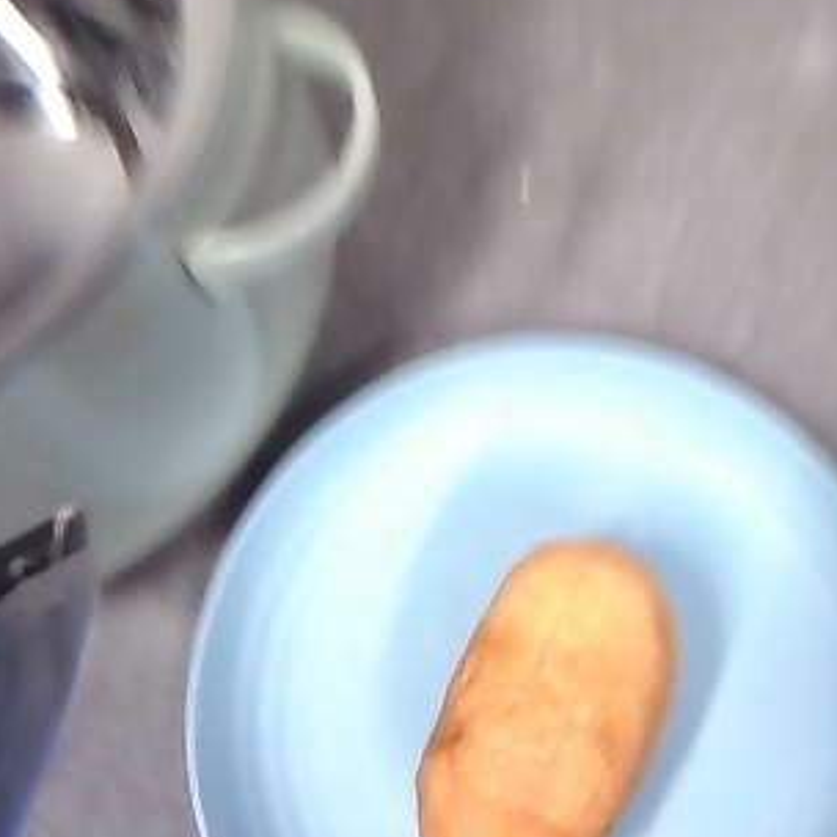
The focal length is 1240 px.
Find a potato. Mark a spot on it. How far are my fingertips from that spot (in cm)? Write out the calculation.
Where the fingertips would meet: pixel (489, 544), depth ≈ 13.4 cm
Potato: pixel (552, 706), depth ≈ 29.9 cm
Ahead = object depth - fingertip depth = 29.9 - 13.4 = 16.5 cm
Right of the fingertips ≈ 1.5 cm
Down from the fingertips ≈ 7.1 cm
Total distance = sqrt(ahead^2 + right^2 + down^2) = sqrt(16.5^2 + 1.5^2 + 7.1^2) = 18.0 cm
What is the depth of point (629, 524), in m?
0.372
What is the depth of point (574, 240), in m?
0.424
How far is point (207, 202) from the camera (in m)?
0.295
